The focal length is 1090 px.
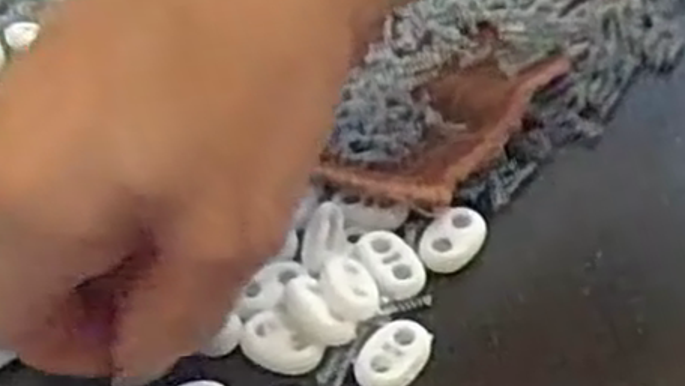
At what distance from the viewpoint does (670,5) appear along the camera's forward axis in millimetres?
365

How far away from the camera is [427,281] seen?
292 mm

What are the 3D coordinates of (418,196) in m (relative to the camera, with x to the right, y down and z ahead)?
(0.021, 0.001, 0.301)

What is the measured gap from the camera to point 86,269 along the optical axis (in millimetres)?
236

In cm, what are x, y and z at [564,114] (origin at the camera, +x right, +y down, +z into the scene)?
(6.8, -2.4, 33.2)

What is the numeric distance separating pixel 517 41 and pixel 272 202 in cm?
15.0

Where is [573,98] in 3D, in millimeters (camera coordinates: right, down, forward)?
(71, -29, 335)

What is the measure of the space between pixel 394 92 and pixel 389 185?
0.047 metres

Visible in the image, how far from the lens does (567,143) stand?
1.075ft

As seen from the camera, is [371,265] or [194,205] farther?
[371,265]

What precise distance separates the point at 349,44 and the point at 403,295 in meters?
0.087

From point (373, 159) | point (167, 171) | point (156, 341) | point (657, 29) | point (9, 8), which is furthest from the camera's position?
point (9, 8)

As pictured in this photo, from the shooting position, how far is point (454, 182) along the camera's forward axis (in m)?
0.305

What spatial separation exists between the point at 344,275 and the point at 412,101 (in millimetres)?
76

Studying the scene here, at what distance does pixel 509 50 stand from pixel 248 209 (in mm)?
151

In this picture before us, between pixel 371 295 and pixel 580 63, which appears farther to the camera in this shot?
pixel 580 63

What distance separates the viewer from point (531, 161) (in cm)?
32.3

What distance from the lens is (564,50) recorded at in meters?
0.347

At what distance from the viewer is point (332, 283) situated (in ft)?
0.926

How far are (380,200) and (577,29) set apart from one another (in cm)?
10.0

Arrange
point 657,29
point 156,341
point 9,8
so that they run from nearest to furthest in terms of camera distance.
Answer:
point 156,341 → point 657,29 → point 9,8

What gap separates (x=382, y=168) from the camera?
321 mm

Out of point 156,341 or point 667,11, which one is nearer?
point 156,341
